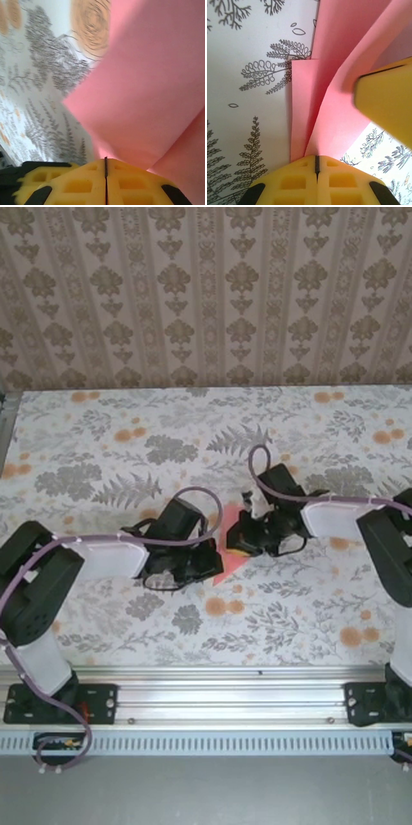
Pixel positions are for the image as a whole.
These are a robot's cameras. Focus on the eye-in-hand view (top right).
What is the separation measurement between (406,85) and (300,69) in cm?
4.2

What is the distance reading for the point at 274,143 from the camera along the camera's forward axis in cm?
7.7

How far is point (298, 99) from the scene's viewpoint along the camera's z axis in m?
0.078

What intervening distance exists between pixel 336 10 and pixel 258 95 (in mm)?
53

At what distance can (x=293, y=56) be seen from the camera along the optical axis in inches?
2.81

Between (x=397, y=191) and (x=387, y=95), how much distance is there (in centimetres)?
18.8

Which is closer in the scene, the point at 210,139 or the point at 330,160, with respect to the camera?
the point at 210,139

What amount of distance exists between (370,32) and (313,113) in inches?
2.26

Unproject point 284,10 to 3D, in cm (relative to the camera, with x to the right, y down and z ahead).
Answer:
(-1.0, -3.6, 6.4)

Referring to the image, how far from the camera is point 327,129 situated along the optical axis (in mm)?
93

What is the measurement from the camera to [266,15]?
0.200 ft

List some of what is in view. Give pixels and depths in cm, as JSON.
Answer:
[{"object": "paper", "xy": [346, 55], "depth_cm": 8.8}]

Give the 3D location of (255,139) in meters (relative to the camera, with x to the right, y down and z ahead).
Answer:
(-0.023, 0.016, 0.071)

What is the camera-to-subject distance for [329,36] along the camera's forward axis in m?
0.078

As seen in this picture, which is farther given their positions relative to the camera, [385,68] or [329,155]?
[329,155]

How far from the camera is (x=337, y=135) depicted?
0.100 m

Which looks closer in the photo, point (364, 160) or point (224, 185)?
point (224, 185)

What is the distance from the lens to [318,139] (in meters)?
0.091
